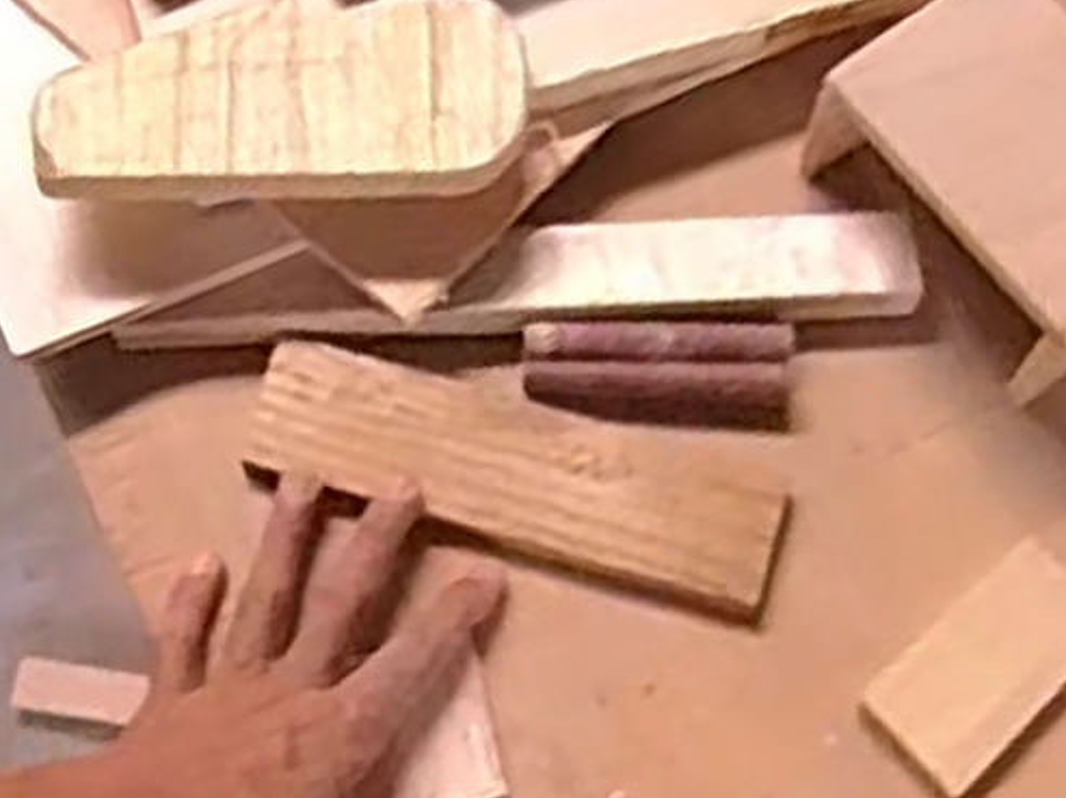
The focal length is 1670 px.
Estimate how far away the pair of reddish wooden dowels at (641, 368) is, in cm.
61.9
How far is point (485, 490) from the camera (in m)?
0.597
